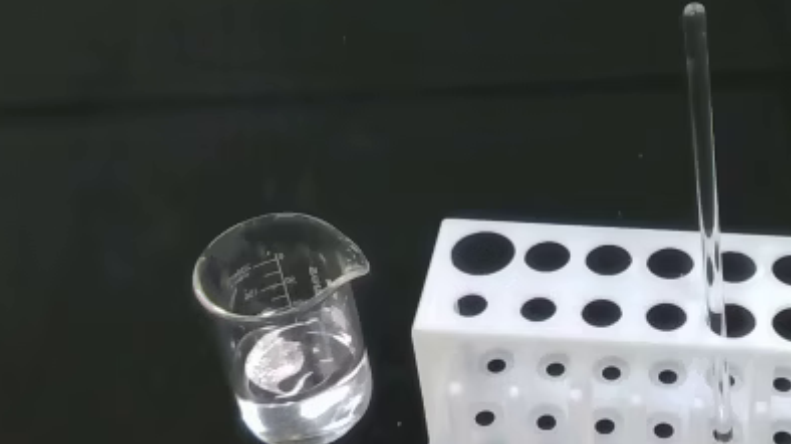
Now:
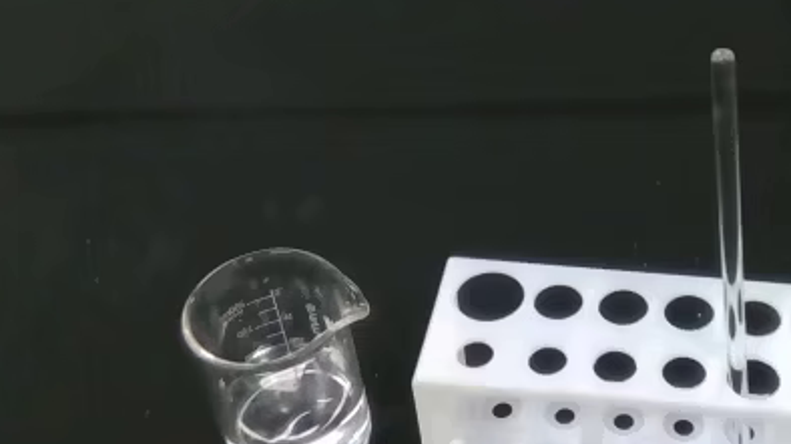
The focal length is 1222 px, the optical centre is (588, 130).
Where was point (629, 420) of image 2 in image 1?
[615, 369]
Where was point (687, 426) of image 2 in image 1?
[671, 376]
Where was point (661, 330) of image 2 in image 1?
[644, 279]
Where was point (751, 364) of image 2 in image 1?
[729, 308]
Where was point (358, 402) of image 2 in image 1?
[360, 361]
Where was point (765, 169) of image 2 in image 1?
[743, 139]
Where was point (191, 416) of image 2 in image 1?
[201, 378]
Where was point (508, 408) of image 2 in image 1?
[502, 363]
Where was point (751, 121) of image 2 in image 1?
[729, 95]
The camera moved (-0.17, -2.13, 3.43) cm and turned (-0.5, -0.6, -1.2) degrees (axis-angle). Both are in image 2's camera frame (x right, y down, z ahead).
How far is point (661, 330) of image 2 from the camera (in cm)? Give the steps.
In image 1: (644, 279)
Lens distortion: small
Without the rotation = (644, 279) rotated by (0.5, 0.6, 1.2) degrees = (654, 270)
Parallax in y = 270 − 330 = -60 px
Pixels from centre = 270 − 130 = 140 px
Depth = (focal length × move down − pixels from centre × move ahead) / parallax = (1222 × (-2.13) − 140 × 3.43) / (-60) = (-2602.86 − 480.2) / (-60) = -3083.06 / (-60) = 51.4 cm
